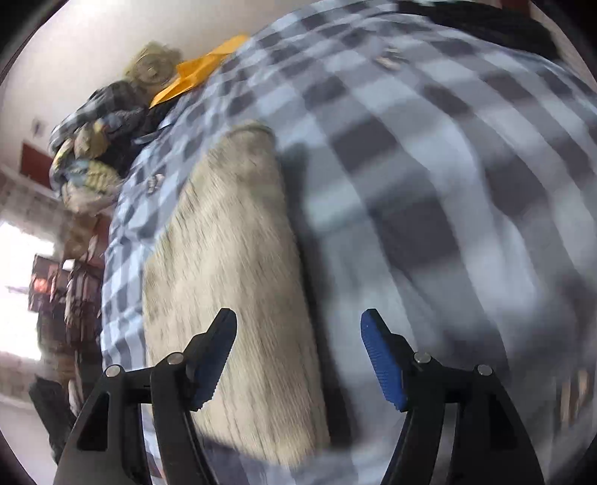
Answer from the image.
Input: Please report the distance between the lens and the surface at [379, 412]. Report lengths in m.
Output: 0.133m
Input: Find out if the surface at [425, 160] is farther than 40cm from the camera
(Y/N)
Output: N
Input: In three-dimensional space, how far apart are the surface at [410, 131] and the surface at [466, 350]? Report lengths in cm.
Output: 19.9cm
